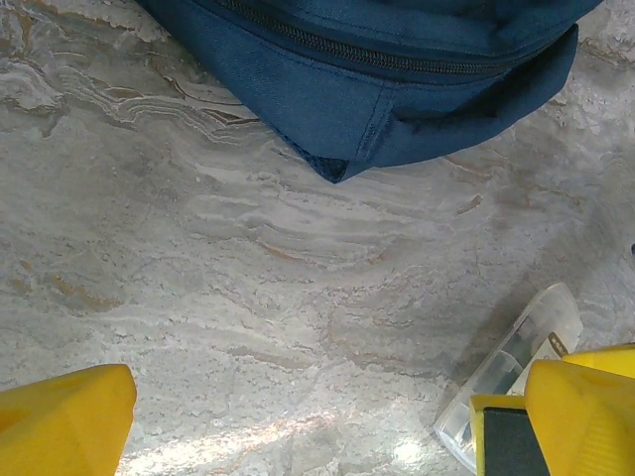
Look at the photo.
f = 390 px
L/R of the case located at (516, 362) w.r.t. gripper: Right
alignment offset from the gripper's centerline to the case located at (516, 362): 12.2 cm right and 10.8 cm down
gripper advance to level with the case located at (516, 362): 12.3 cm
